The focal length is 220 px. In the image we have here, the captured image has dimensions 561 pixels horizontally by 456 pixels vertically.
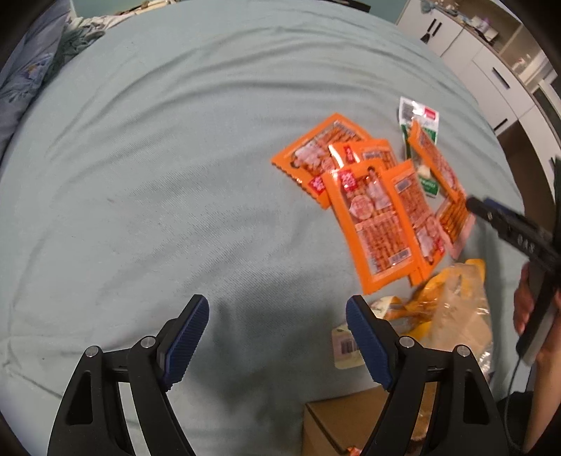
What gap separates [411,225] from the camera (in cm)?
16.3

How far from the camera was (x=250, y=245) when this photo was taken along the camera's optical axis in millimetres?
153

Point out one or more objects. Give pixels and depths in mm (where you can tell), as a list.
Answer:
- pale green bed sheet [175,175]: 158 mm
- green-and-white packet [419,119]: 202 mm
- cardboard box [350,424]

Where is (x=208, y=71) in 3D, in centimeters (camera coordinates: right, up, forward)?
(-8.4, 20.4, 19.4)

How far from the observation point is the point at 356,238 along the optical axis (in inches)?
6.29

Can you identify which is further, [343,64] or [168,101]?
[343,64]

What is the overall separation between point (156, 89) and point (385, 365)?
0.31 meters

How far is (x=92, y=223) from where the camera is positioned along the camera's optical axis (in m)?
0.14

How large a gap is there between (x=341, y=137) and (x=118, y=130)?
232 mm

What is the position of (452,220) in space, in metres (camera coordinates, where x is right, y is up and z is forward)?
(0.198, 0.022, 0.187)

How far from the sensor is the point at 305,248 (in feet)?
0.52

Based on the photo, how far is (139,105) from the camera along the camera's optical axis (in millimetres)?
172

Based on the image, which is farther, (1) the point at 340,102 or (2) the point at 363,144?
(1) the point at 340,102

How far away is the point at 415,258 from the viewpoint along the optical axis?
0.16 meters

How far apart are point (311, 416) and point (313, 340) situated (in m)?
0.06

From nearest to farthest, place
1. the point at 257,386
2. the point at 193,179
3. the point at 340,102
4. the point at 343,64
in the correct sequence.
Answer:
the point at 257,386 < the point at 193,179 < the point at 340,102 < the point at 343,64

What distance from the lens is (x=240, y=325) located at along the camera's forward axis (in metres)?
0.14

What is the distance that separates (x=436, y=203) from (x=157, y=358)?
10.63 inches
